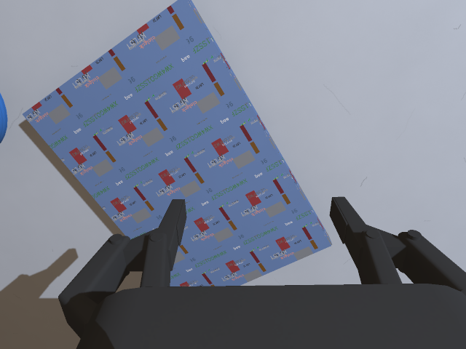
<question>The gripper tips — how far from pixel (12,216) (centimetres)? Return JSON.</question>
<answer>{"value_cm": 27.0}</answer>
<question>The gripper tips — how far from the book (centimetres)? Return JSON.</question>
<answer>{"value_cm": 12.2}</answer>
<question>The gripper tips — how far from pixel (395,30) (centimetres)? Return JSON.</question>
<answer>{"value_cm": 17.1}</answer>
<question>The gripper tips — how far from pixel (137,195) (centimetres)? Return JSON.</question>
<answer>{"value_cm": 15.4}</answer>
